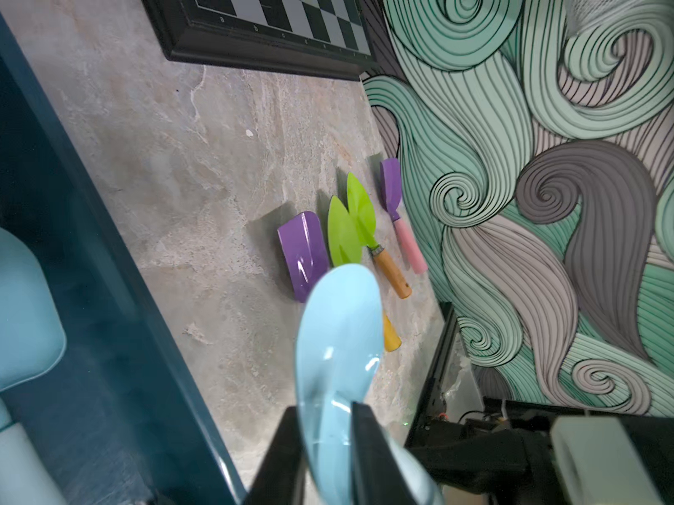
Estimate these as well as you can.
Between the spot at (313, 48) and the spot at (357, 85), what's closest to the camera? the spot at (313, 48)
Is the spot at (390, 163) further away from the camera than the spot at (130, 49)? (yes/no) yes
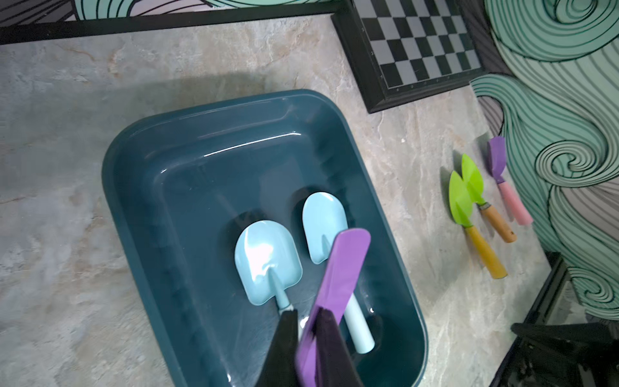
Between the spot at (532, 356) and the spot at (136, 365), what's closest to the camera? the spot at (136, 365)
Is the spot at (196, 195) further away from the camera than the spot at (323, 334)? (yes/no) yes
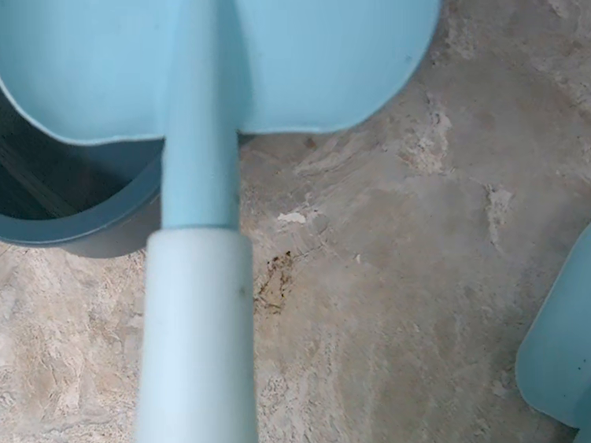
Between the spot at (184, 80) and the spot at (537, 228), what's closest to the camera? the spot at (184, 80)
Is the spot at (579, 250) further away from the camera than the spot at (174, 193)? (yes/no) yes
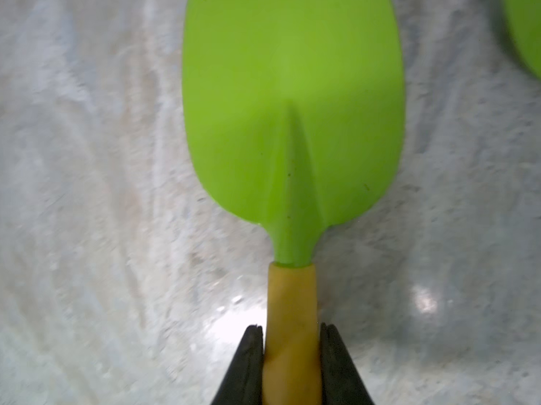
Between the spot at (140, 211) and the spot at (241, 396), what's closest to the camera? the spot at (241, 396)
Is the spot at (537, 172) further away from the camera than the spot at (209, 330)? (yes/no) no
